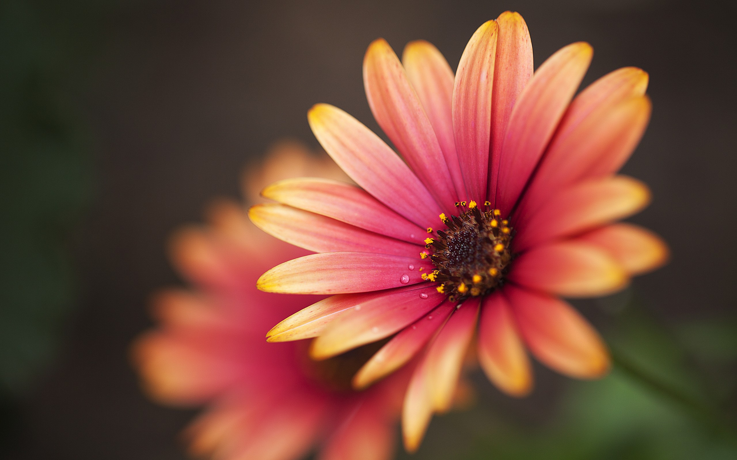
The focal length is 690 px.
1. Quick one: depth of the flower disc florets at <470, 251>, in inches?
Roughly 4.2 inches.
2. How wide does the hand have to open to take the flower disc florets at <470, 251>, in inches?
Roughly 0.5 inches.
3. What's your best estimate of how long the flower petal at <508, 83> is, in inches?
Roughly 1.0 inches.
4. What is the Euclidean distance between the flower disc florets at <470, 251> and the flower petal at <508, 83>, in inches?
Roughly 1.1 inches.
